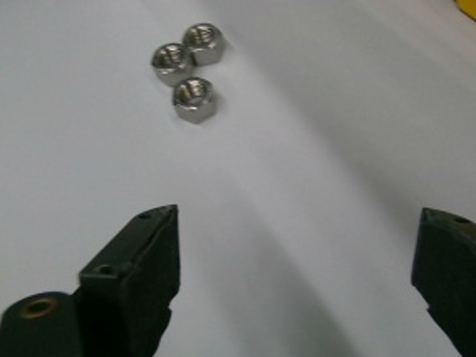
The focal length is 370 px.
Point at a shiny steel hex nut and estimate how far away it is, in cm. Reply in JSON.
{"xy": [173, 64], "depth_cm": 21.2}
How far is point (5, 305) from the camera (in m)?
0.167
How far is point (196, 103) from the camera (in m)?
0.191
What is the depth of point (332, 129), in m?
0.184
